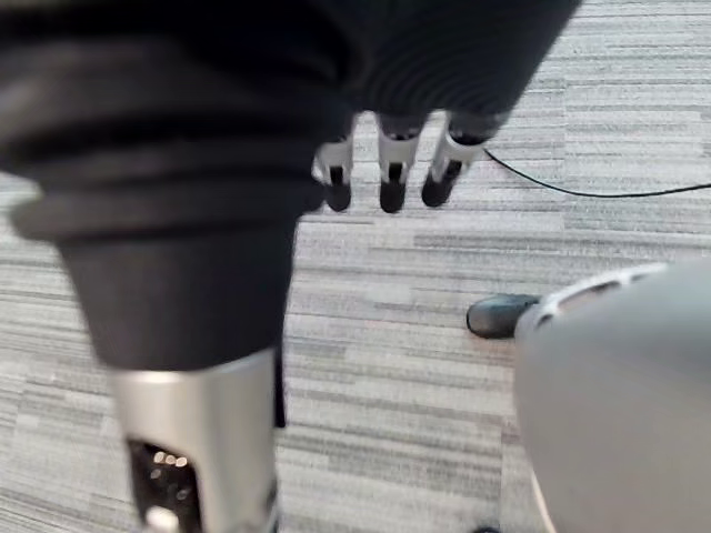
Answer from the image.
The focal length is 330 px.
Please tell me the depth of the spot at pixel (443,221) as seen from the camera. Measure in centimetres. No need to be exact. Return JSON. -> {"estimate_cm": 60}
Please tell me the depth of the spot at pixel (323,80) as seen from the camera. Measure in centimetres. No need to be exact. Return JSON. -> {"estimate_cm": 5}
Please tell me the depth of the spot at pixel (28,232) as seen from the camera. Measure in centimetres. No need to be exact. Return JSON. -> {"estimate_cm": 6}
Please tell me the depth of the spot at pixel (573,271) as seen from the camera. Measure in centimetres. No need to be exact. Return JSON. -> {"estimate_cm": 54}
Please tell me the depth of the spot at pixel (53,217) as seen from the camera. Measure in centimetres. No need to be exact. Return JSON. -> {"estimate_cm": 6}
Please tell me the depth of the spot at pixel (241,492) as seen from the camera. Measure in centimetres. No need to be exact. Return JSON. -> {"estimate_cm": 8}
